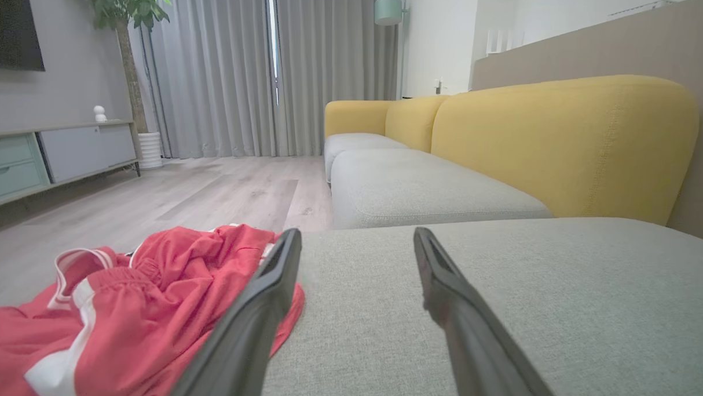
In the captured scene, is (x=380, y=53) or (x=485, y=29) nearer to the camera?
(x=485, y=29)

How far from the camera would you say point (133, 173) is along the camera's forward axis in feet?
8.824

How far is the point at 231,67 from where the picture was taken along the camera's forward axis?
345.3 cm

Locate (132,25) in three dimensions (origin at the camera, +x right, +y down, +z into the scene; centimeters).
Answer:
(-231.4, -182.7, 300.0)

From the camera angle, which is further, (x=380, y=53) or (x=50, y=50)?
(x=380, y=53)

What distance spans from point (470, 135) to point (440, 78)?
50.07 inches

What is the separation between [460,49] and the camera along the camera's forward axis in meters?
2.001

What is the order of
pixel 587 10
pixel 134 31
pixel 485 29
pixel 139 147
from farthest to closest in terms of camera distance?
pixel 134 31, pixel 139 147, pixel 485 29, pixel 587 10

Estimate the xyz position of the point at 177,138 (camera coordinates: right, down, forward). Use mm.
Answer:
(-2171, -738, 3571)

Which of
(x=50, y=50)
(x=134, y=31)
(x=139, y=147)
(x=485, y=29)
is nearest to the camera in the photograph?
(x=485, y=29)

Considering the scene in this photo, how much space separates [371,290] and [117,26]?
3579 mm

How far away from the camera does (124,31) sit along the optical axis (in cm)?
263.7

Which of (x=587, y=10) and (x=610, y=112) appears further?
(x=587, y=10)

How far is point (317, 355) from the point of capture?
0.233 m

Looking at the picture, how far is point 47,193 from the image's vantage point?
80.78 inches

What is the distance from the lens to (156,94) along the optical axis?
134.28 inches

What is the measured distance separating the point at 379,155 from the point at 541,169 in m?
0.723

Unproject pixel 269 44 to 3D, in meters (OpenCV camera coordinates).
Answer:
(-0.966, -1.814, 3.430)

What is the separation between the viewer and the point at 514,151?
984 millimetres

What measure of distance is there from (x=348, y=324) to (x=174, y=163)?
361.6 cm

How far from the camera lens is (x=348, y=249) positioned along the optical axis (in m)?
0.417

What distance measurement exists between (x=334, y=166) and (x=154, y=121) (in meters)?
3.138

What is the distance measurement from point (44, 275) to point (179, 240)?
51.16 inches
